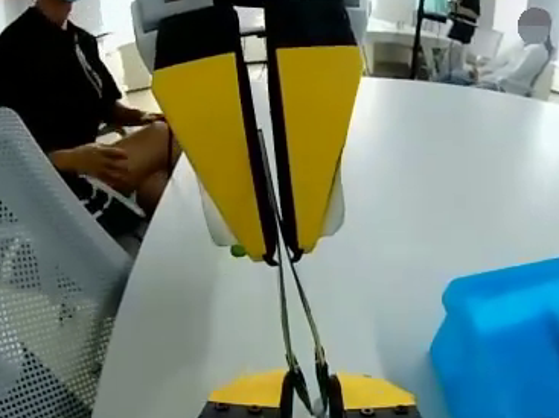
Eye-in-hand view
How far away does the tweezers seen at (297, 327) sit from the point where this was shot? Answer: 17.6 cm
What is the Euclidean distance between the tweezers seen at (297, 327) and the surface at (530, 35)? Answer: 224.5 cm
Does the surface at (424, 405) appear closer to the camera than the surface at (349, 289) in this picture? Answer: yep
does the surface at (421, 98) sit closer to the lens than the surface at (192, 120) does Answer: nope
